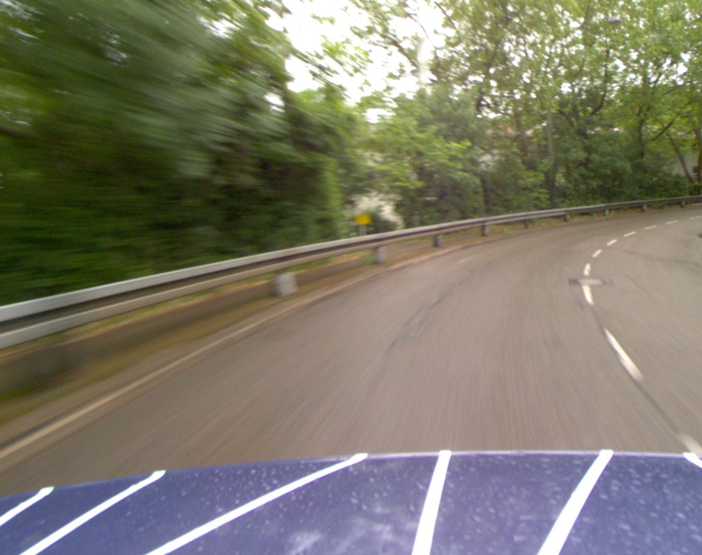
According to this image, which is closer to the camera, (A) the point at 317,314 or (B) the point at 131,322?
(B) the point at 131,322

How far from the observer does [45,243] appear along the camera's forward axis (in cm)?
816

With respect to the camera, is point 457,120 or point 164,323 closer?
point 164,323

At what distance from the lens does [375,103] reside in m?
23.9

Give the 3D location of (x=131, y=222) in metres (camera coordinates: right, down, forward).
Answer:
(-3.84, -1.07, 9.62)

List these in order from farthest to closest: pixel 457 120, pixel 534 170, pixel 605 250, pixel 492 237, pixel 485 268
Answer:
pixel 534 170 → pixel 457 120 → pixel 492 237 → pixel 605 250 → pixel 485 268

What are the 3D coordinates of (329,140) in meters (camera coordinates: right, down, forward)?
(-0.43, -3.29, 11.49)

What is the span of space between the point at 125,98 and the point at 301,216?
24.4ft

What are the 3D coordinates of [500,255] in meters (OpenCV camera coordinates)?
(4.48, -0.63, 13.53)

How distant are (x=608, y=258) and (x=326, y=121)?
26.3 ft

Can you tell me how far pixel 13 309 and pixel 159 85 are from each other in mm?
4888

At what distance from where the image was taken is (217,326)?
23.3 feet

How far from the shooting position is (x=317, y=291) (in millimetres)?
9202

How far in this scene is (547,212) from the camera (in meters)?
22.0

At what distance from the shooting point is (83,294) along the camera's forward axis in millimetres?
8689

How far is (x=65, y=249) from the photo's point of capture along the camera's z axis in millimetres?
8281

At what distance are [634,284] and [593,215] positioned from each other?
2128 cm

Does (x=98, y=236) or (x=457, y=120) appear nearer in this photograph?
(x=98, y=236)

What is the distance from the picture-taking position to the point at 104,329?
5.04m

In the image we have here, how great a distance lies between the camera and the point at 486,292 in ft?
27.8

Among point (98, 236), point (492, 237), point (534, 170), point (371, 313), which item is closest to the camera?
point (371, 313)

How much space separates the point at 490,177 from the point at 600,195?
9.32m

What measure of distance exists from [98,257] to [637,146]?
3058cm
